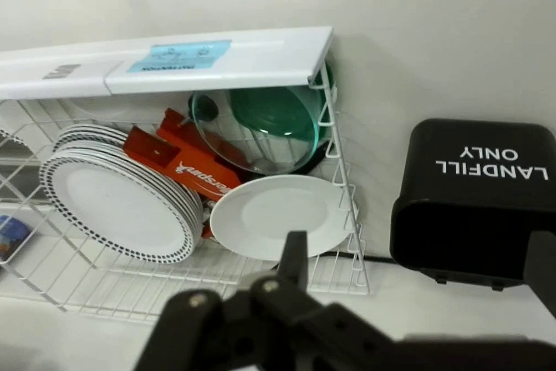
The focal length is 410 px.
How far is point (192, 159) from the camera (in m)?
0.55
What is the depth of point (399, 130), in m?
0.54
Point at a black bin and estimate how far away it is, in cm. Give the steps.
Pixel: (483, 138)
Endpoints: (488, 285), (497, 122)
Span in the image = sqrt((497 - 488)^2 + (285 - 122)^2) = 163 px
Physical span ≈ 19.8 cm
Distance = focal length * physical span / span in the image = 410 * 19.8 / 163 = 49.8 cm
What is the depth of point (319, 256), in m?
0.76
